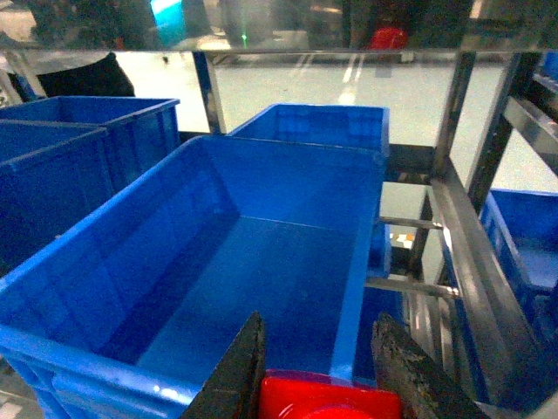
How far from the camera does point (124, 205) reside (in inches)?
17.46

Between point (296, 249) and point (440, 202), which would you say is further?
point (440, 202)

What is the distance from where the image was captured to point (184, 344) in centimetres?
44.8

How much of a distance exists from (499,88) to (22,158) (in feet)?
3.189

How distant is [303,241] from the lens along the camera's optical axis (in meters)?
0.625

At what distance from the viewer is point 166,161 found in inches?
20.99

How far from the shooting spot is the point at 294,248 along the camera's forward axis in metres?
0.610

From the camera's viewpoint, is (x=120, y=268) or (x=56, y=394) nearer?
(x=56, y=394)

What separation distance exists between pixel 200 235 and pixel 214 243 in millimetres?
36

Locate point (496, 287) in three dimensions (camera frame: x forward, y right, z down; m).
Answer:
(0.512, 0.313, 0.105)

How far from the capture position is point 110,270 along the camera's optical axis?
43.2cm

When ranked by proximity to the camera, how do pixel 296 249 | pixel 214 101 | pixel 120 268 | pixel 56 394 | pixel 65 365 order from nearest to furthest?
pixel 65 365 < pixel 56 394 < pixel 120 268 < pixel 296 249 < pixel 214 101

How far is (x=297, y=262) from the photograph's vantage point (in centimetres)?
58.0

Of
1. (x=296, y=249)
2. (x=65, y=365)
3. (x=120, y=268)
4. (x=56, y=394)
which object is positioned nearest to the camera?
(x=65, y=365)

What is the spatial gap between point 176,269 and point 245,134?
14.96 inches

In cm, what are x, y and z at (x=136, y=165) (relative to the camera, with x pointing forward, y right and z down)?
(93.0, -39.6, -13.8)

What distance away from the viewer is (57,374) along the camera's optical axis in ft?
0.853

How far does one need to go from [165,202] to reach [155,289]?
13.3 cm

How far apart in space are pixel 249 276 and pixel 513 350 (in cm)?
37.1

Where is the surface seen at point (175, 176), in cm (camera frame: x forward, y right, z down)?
(55.4, -17.3, -6.4)

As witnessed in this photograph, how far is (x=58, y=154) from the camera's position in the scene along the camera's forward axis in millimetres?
650

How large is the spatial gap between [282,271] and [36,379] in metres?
0.342

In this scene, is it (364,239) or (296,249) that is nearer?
(364,239)
